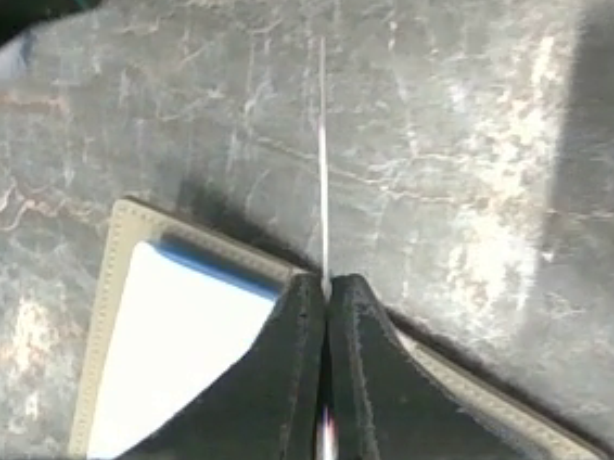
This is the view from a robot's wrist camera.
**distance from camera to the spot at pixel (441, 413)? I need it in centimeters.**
9 centimeters, roughly.

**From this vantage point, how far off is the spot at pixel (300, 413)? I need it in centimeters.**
Approximately 9 centimeters.

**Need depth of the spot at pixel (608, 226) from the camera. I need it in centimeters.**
It's roughly 22 centimeters from the lens.

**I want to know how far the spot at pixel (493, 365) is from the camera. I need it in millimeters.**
I'd say 244 millimeters.

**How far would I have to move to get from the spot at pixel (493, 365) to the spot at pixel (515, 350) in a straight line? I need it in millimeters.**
Approximately 8 millimeters.

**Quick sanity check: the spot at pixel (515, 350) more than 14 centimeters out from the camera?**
yes

